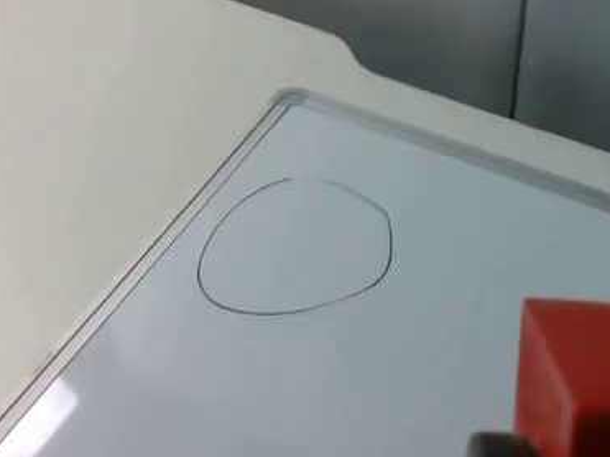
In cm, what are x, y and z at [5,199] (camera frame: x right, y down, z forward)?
(-21.7, -2.1, 74.7)

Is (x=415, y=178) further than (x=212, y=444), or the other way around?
(x=415, y=178)

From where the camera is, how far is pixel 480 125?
76.8 centimetres

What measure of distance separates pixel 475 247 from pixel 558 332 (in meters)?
0.568

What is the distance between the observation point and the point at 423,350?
0.625m

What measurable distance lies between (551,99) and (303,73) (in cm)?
20.7

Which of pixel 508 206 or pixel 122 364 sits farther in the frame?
pixel 508 206

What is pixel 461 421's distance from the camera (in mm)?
592

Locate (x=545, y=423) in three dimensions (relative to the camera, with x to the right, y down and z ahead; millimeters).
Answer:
(26, 21, 107)

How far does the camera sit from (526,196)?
27.91 inches

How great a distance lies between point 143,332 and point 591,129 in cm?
40.8

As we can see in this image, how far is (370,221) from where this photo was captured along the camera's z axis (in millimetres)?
700

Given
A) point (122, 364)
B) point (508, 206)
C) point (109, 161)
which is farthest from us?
point (109, 161)

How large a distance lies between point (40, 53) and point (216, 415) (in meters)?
0.400

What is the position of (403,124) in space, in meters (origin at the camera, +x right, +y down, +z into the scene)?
(0.076, -0.080, 0.766)

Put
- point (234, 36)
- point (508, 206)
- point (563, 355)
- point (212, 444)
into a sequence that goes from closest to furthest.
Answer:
point (563, 355)
point (212, 444)
point (508, 206)
point (234, 36)

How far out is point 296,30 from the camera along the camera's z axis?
86.3 cm

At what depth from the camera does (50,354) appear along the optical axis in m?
0.648

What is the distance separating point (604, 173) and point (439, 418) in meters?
0.246

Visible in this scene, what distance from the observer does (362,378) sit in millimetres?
614

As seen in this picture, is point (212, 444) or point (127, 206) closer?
point (212, 444)

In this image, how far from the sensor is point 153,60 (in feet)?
2.776

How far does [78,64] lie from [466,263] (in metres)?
0.380
